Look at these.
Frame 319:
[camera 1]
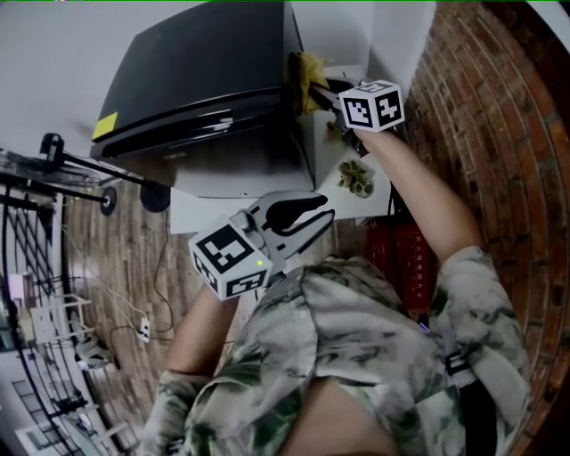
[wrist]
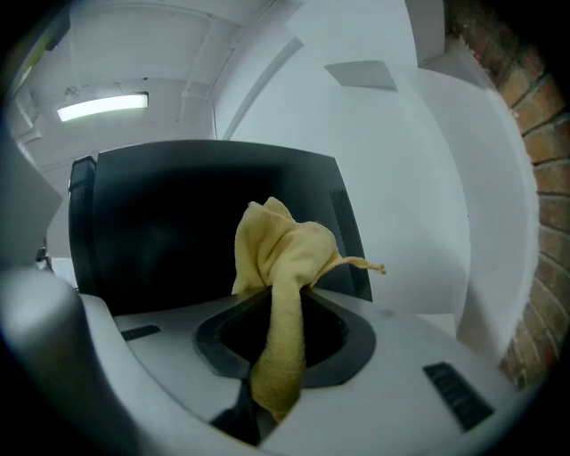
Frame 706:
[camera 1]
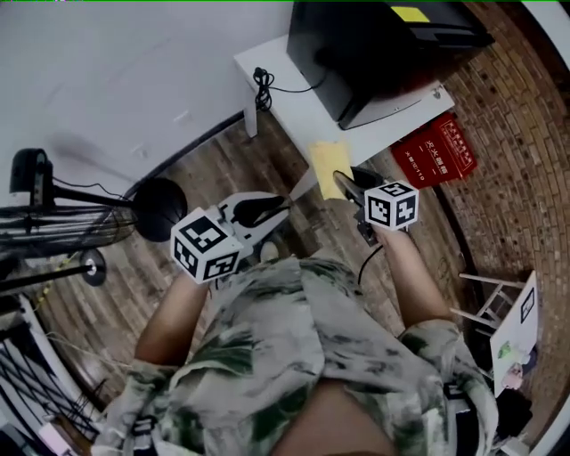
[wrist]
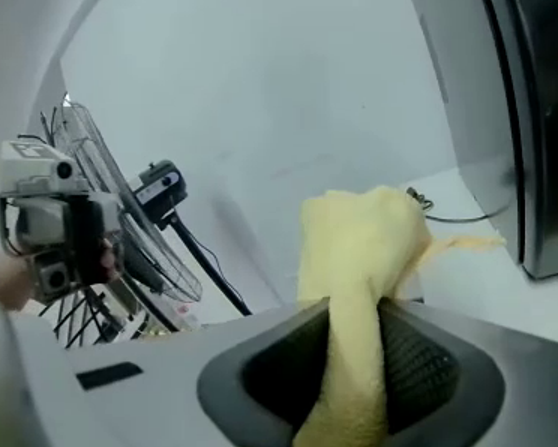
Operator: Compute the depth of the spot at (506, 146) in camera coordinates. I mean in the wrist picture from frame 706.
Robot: 152 millimeters.
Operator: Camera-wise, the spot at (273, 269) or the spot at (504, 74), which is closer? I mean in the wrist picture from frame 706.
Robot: I'd say the spot at (504, 74).
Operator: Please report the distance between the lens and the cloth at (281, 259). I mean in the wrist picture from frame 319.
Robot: Roughly 103 millimeters from the viewpoint.
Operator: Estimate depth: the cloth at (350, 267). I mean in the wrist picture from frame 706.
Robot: Estimated at 107 millimeters.
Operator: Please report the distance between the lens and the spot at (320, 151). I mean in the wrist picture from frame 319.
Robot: That's 549 millimeters.
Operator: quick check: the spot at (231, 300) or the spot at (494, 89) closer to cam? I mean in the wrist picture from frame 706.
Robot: The spot at (494, 89) is the nearer one.
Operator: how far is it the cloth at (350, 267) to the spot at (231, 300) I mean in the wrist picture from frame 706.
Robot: Just about 976 millimeters.
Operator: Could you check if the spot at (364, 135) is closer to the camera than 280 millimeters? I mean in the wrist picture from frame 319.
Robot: No.
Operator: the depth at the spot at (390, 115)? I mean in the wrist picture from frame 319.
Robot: About 313 millimeters.
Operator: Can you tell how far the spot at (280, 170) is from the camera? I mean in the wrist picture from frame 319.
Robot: I'd say 171 millimeters.
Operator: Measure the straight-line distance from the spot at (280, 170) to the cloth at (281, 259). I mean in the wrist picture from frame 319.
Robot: Roughly 120 millimeters in a straight line.
